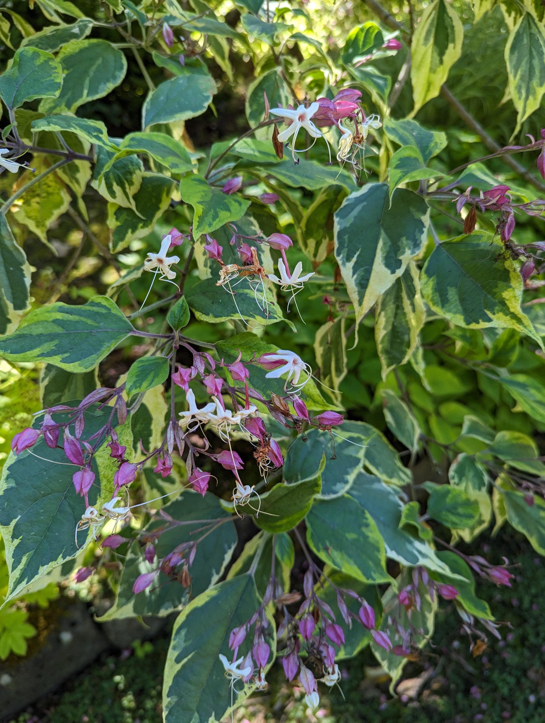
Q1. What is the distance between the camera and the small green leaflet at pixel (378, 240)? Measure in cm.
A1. Somewhere near 45.9 cm.

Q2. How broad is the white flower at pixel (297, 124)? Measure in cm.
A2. About 3.2 cm across.

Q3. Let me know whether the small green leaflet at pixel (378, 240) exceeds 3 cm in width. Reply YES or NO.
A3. YES.

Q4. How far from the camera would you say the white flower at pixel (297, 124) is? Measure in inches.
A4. It's 14.8 in away.

